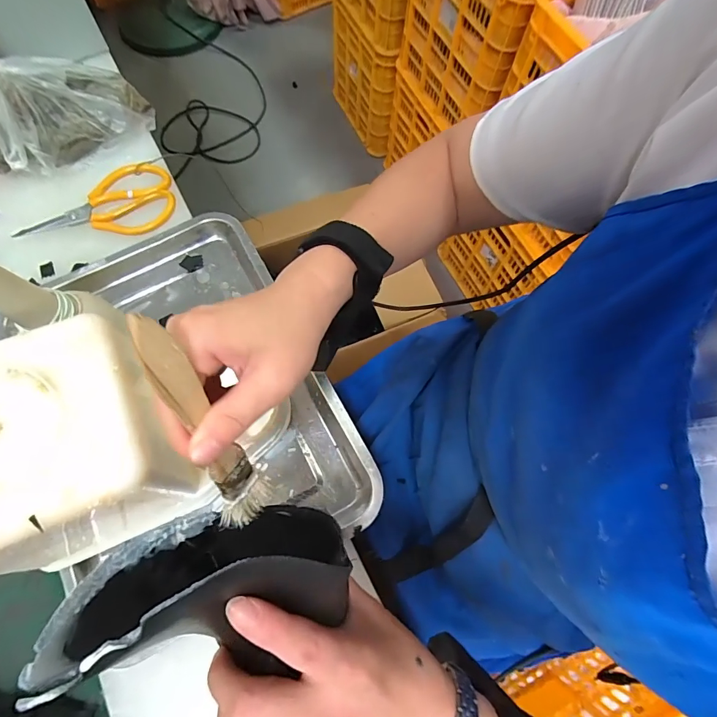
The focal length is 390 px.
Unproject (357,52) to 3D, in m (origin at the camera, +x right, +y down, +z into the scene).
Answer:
(-0.011, -1.066, 1.408)

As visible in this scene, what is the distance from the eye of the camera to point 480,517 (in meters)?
0.352

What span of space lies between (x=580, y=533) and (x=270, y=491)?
0.274 meters

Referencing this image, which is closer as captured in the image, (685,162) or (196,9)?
(685,162)

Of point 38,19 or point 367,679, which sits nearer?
point 367,679

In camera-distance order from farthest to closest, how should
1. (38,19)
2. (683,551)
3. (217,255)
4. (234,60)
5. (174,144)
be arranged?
1. (234,60)
2. (174,144)
3. (38,19)
4. (217,255)
5. (683,551)

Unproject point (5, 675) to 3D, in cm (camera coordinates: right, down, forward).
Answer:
(-34.7, 31.2, 35.9)

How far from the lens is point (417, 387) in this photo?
43.8 cm

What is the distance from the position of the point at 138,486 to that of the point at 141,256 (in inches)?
12.32

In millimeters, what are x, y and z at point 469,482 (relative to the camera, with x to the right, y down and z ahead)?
(99, 113, 361)

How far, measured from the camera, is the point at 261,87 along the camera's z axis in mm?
1684

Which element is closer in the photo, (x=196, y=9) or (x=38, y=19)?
(x=38, y=19)

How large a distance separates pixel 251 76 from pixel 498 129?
72.72 inches

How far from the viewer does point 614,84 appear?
0.651ft

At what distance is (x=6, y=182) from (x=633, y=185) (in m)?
0.667

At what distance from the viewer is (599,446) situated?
17.4 cm

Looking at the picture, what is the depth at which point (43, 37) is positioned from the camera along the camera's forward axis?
1.904 feet

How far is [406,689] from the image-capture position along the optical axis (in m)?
0.199

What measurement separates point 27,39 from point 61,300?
0.539 metres

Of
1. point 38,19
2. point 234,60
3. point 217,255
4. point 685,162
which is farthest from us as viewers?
point 234,60

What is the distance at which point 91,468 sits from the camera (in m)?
0.222

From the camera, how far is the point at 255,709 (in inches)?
6.89

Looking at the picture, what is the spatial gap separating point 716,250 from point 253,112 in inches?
76.02
